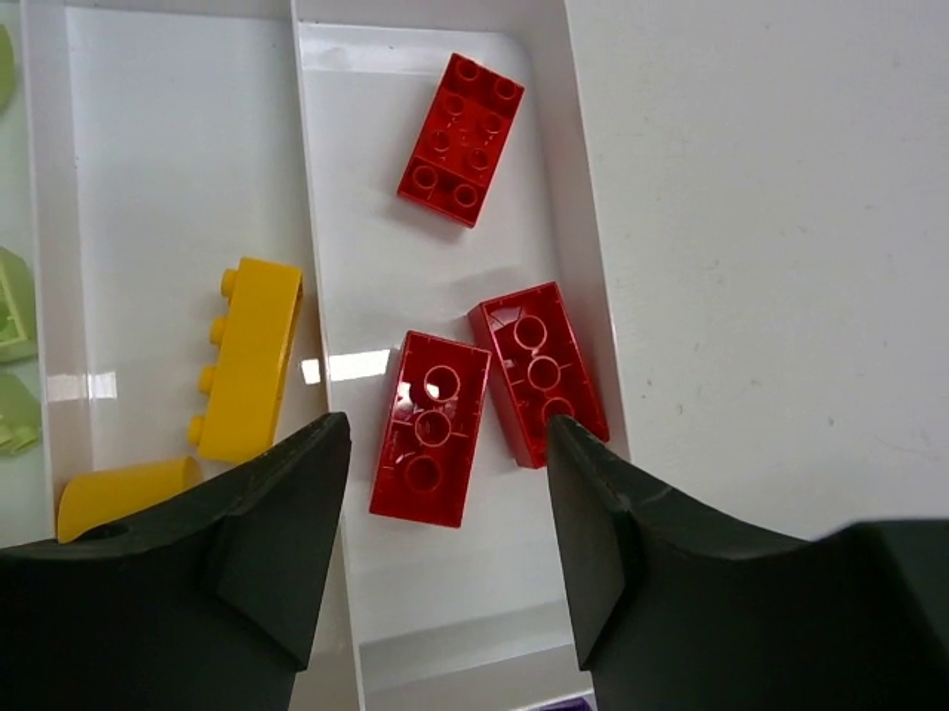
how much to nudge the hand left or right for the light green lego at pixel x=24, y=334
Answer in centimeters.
13.2 centimeters left
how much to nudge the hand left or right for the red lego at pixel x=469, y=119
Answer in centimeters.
0.3 centimeters right
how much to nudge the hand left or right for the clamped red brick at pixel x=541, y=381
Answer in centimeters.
2.9 centimeters right
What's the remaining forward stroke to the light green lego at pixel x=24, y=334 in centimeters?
Roughly 3.6 centimeters
